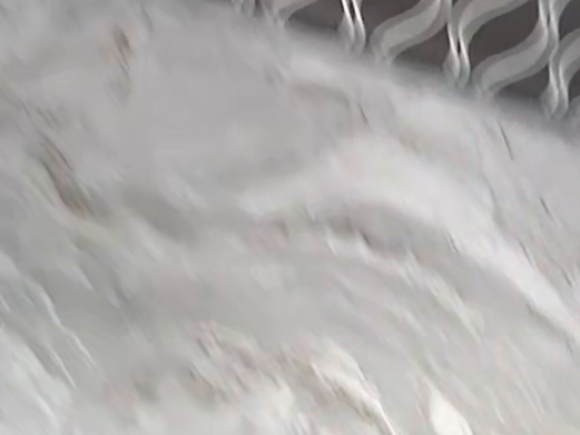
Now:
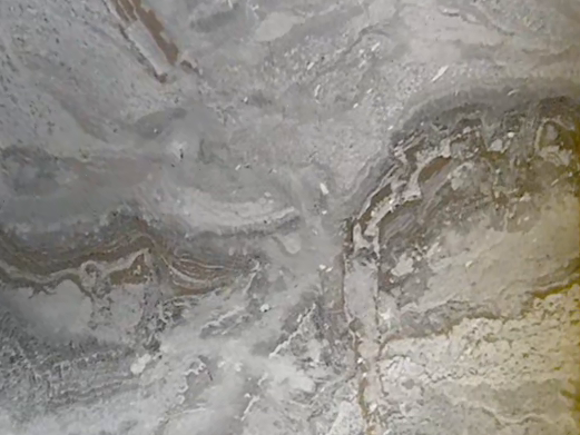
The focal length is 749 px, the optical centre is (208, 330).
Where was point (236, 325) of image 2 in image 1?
out of view
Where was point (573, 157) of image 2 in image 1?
out of view
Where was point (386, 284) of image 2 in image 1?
out of view
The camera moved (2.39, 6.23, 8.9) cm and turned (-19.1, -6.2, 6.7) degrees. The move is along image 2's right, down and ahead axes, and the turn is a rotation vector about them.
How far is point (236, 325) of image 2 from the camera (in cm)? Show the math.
Match in image 1: out of view, so can't triangulate
Depth by eye ≈ 24.8 cm
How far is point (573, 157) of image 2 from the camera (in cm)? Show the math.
Match in image 1: out of view, so can't triangulate
Depth by eye ≈ 27.5 cm
